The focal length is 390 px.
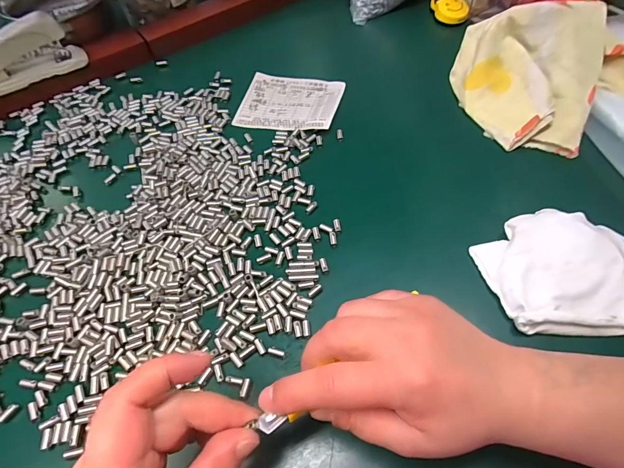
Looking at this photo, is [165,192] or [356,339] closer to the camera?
[356,339]

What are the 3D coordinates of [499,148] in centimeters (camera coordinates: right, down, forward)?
(18.8, -8.5, 38.1)

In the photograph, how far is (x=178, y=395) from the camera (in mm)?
194

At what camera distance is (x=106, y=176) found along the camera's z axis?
0.396 meters

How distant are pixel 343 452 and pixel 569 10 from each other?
0.456 m

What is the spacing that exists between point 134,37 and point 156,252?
0.313 m

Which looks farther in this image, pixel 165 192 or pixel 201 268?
pixel 165 192

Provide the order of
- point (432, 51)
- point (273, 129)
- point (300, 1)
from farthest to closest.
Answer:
point (300, 1), point (432, 51), point (273, 129)

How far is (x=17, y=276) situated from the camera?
0.337 m

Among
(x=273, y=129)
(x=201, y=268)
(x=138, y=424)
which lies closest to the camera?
(x=138, y=424)

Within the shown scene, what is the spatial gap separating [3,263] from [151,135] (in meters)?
0.176

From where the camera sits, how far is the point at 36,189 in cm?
39.0

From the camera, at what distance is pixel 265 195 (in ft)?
1.198

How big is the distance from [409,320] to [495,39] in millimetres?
353

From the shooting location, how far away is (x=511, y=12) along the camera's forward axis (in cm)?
39.9

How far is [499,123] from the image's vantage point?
383 mm

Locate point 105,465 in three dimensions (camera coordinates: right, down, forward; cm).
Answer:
(-8.3, 9.3, 16.0)

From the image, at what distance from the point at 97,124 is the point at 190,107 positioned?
0.100 m

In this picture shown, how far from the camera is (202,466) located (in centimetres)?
18.5

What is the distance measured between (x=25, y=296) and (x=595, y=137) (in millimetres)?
539

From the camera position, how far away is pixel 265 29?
0.600 metres

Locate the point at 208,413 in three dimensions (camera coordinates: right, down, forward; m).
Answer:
(-0.051, 0.090, 0.198)

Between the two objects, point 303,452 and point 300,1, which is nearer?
point 303,452
